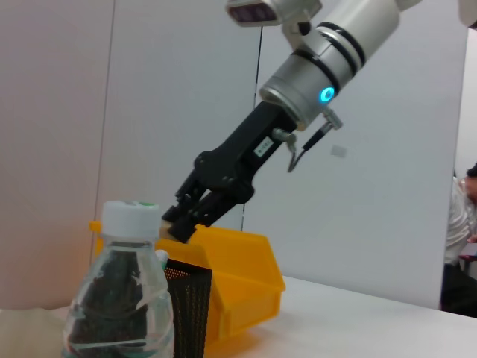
<question>open gripper how much for the bottle cap @ column 127, row 219, in inches? Digits only.</question>
<answer>0.7</answer>
<question>Before I go further, how long is the bottle cap @ column 127, row 219, in inches? Digits only.</question>
<answer>1.2</answer>
<question>Identify whichever of the yellow bin @ column 247, row 281 and the bottle cap @ column 127, row 219 lies farther from the camera.</question>
<answer>yellow bin</answer>
<question>How long would a straight line from the yellow bin @ column 247, row 281 to the bottle cap @ column 127, row 219 be, in inches? Digits only.</question>
<answer>15.2</answer>
